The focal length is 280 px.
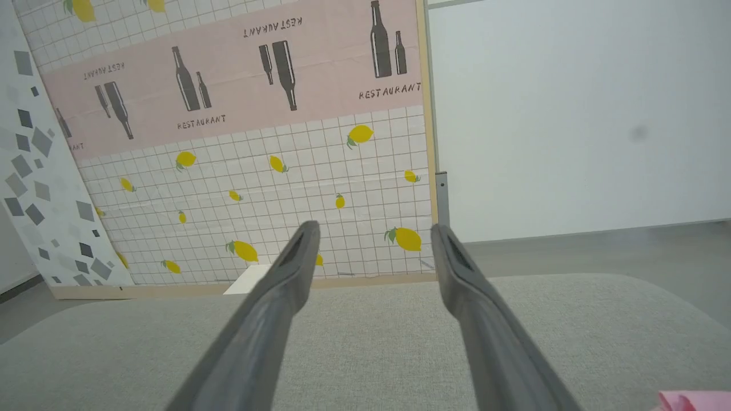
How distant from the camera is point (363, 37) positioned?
0.749 metres

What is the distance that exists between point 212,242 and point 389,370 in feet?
3.107

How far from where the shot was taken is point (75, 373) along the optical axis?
1.120 feet

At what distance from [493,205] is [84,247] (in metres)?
1.639

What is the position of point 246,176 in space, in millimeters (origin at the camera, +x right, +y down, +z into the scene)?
(-388, -89, 921)

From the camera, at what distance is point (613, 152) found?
0.903m

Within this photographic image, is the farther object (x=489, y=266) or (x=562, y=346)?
(x=489, y=266)

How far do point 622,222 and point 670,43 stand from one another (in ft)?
1.883

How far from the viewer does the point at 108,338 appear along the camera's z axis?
40.6 centimetres

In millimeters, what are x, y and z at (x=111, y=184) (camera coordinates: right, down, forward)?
(-925, -70, 1000)

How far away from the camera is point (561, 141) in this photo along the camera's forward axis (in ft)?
2.999

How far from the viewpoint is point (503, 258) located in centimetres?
108.2

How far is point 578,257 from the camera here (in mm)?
1037

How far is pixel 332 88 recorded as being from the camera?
0.801 meters

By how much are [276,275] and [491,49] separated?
1.003m

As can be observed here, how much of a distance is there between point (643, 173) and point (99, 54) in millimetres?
1799

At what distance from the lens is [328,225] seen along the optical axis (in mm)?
938

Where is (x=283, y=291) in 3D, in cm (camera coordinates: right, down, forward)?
(-2.4, 2.5, 8.1)

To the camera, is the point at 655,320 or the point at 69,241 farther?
the point at 69,241

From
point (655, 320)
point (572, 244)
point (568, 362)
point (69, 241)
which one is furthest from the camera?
point (69, 241)

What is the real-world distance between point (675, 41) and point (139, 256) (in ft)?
6.433

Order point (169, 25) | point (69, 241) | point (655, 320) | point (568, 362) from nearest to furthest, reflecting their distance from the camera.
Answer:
1. point (568, 362)
2. point (655, 320)
3. point (169, 25)
4. point (69, 241)

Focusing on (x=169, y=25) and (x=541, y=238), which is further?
(x=541, y=238)
